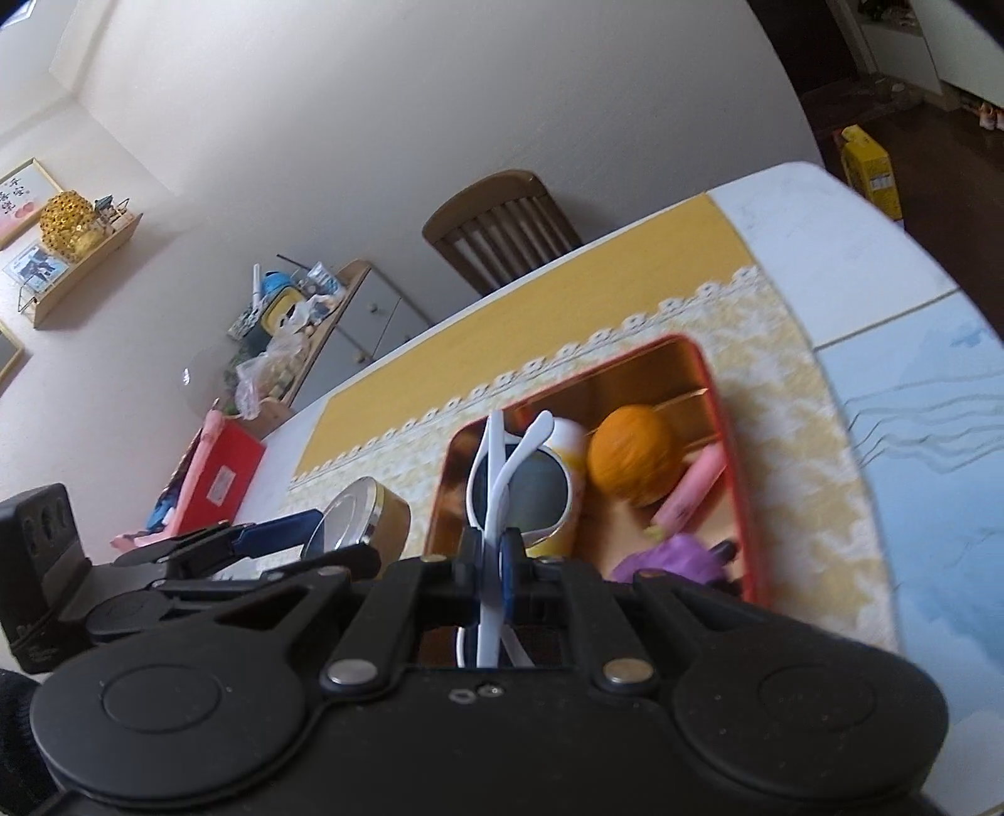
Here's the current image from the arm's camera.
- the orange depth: 231mm.
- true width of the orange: 52mm.
